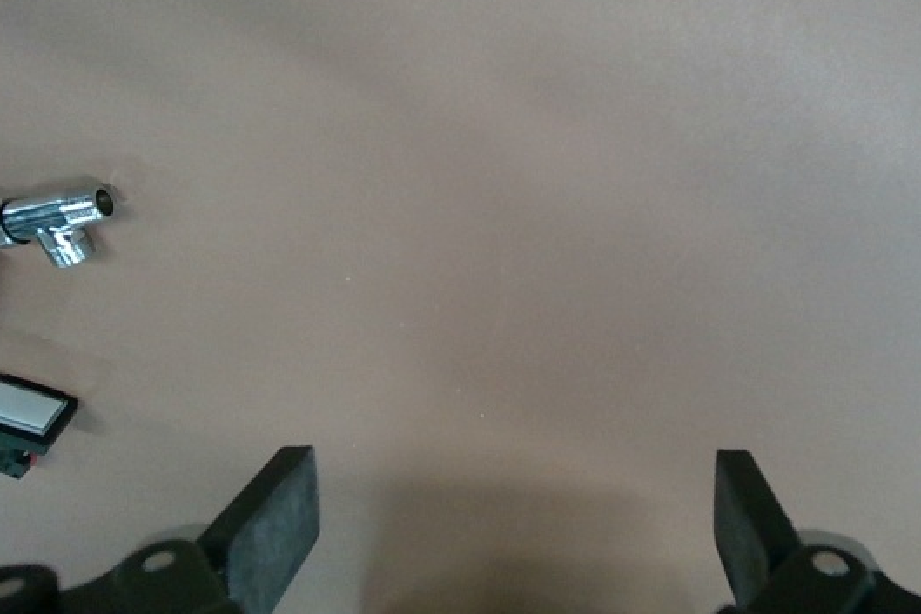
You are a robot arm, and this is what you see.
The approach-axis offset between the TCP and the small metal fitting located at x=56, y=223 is 0.175 m.
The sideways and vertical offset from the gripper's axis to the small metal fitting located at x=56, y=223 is 0.241 m to the left and 0.051 m up.
